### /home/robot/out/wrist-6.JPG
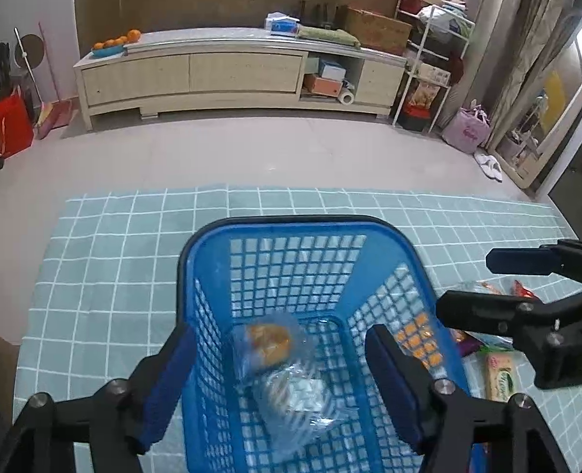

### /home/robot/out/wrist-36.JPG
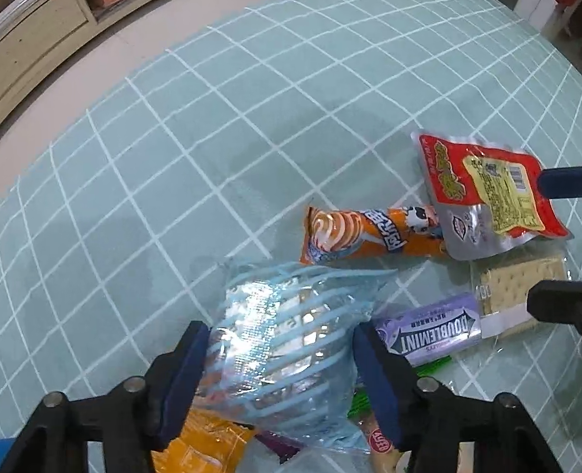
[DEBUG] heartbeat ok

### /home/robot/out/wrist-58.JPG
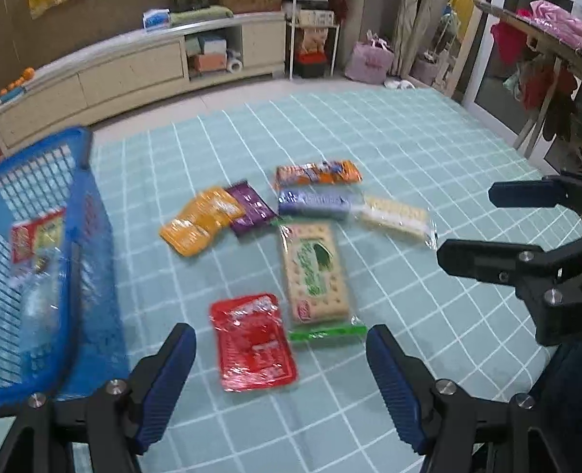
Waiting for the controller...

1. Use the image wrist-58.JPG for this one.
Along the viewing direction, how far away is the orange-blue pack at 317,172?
It's 13.7 in away.
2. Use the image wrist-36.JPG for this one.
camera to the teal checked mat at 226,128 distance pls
It's roughly 6.9 in from the lens.
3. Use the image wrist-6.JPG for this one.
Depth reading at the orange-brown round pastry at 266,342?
Around 9.6 in.
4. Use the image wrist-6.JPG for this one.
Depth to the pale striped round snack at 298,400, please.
I'd estimate 8.5 in.
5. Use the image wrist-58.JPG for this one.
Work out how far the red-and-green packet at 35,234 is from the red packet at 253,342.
Somewhere around 10.5 in.
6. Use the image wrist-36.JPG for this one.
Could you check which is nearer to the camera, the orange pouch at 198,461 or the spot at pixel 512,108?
The orange pouch at 198,461.
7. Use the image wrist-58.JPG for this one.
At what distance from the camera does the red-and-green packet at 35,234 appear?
Maybe 9.3 in.
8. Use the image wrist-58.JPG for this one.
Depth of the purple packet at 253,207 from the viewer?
Somewhere near 12.5 in.
